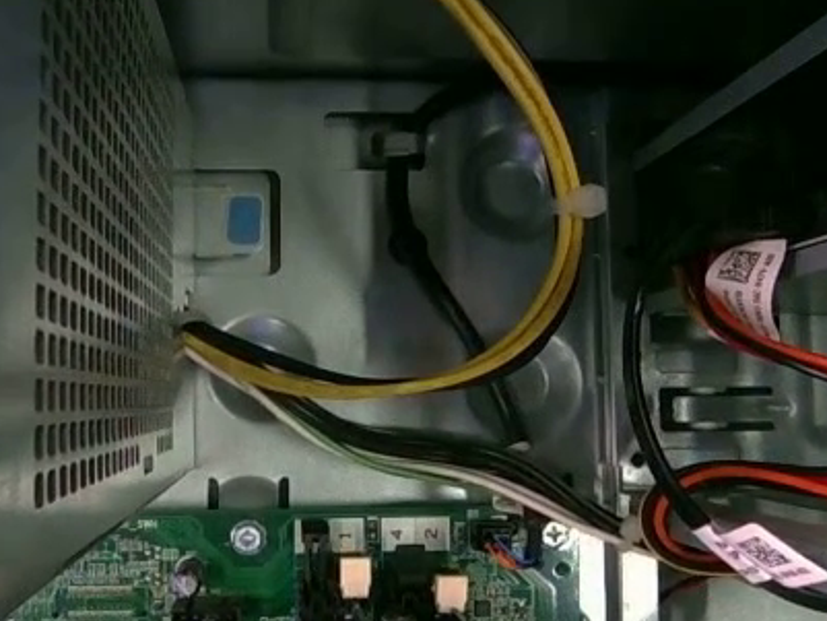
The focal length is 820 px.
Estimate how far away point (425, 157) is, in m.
0.211
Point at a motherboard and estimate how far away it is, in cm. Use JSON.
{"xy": [182, 615], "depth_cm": 18.8}
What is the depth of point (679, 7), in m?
0.166
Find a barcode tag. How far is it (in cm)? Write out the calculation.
Location: (741, 275)
Opposite edges: (705, 283), (775, 289)
Apparent size = √((775 − 705)² + (289 − 283)²) = 70 px
True size ≈ 1.2 cm
Depth = focal length × true size ÷ apparent size = 820 × 1.2 ÷ 70 = 14.1 cm
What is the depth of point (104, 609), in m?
0.190
